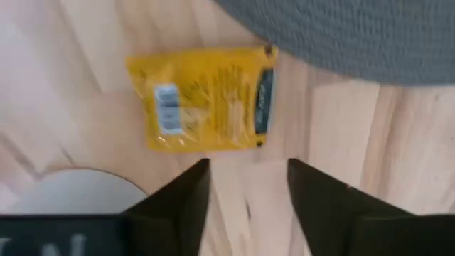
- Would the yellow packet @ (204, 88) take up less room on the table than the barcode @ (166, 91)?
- no
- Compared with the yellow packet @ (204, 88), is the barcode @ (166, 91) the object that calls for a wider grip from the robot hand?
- no
